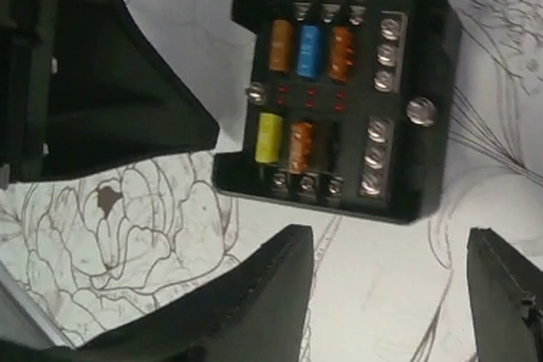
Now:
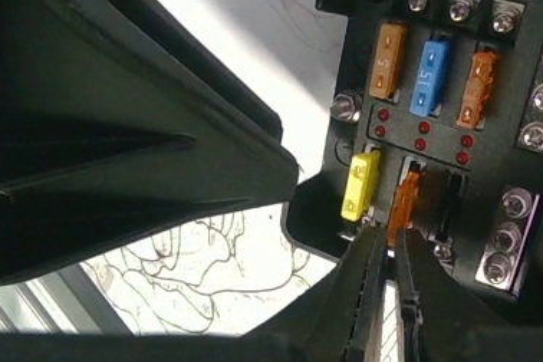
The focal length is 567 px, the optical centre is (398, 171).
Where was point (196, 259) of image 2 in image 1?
[140, 262]
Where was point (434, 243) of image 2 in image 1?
[327, 176]
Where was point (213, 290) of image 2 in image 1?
[156, 288]
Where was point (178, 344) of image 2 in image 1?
on the gripper
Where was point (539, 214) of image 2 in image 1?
[393, 132]
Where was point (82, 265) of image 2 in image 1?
[33, 296]
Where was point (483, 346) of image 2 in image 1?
on the gripper
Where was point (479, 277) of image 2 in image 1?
[359, 192]
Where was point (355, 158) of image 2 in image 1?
[263, 117]
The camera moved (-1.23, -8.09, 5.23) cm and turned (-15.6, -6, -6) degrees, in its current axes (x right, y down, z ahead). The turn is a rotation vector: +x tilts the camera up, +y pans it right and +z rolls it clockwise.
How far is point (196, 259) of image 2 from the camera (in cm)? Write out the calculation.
In image 1: (140, 262)
Lens distortion: small
With the camera's turn undone = (140, 262) rotated by (15.6, 6, 6) degrees = (209, 83)
Shift in y = 83 - 259 = -176 px
Pixels from centre = 83 - 171 = -88 px
Depth = (focal length * move down - pixels from centre * move ahead) / shift = (567 * (-8.09) - (-88) * 5.23) / (-176) = (-4587.03 - (-460.24)) / (-176) = -4126.79 / (-176) = 23.4 cm
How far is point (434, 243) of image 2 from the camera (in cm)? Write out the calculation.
In image 1: (327, 176)
Lens distortion: small
With the camera's turn undone = (327, 176) rotated by (15.6, 6, 6) degrees = (394, 14)
Shift in y = 14 - 243 = -229 px
Pixels from centre = 14 - 171 = -157 px
Depth = (focal length * move down - pixels from centre * move ahead) / shift = (567 * (-8.09) - (-157) * 5.23) / (-229) = (-4587.03 - (-821.11)) / (-229) = -3765.92 / (-229) = 16.4 cm
